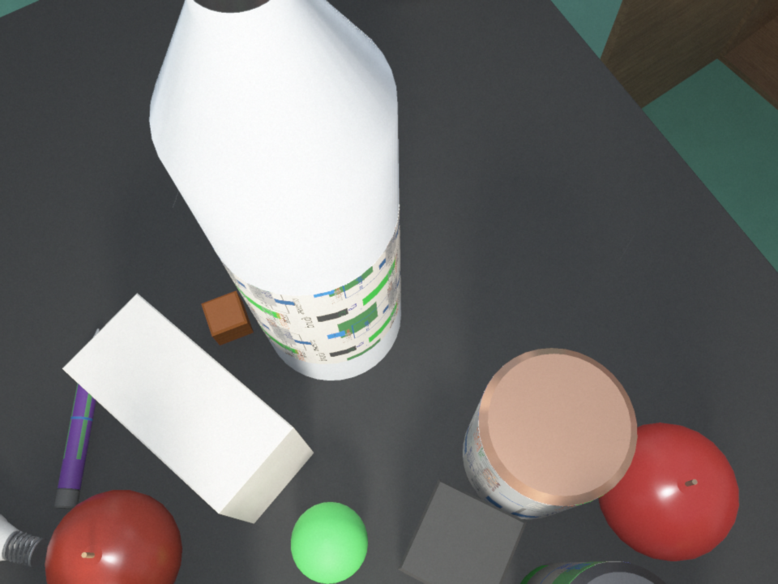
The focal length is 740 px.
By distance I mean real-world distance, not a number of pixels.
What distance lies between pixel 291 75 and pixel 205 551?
31.2cm

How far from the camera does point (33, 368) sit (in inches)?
18.51

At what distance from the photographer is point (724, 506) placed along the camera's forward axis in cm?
37.4

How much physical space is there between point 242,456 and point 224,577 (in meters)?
0.108

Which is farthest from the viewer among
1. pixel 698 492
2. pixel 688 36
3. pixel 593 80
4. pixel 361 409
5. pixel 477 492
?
pixel 688 36

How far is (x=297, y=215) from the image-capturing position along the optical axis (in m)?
0.249

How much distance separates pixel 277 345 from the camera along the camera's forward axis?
422mm

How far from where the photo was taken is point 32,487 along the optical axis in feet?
1.458

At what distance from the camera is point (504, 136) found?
1.715 ft

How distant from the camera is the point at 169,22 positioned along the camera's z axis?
1.851 feet

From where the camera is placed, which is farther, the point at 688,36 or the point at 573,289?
the point at 688,36

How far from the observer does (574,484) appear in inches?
13.06

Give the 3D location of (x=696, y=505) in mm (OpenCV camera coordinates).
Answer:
(154, 107, 370)

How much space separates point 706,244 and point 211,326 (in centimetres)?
32.7

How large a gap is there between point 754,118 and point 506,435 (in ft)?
4.259

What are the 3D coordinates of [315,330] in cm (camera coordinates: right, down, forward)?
(-3.6, 1.9, 36.6)

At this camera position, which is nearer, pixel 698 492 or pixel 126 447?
pixel 698 492
